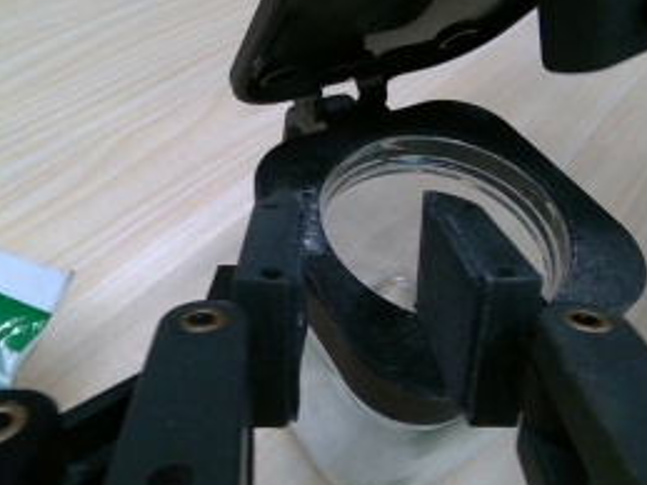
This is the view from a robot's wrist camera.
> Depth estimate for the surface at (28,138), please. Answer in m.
0.244
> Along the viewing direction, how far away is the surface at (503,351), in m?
0.073
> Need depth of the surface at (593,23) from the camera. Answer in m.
0.104
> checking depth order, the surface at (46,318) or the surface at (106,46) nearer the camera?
surface at (46,318)
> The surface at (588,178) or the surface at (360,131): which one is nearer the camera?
surface at (360,131)
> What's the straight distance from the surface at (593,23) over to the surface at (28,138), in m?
0.232
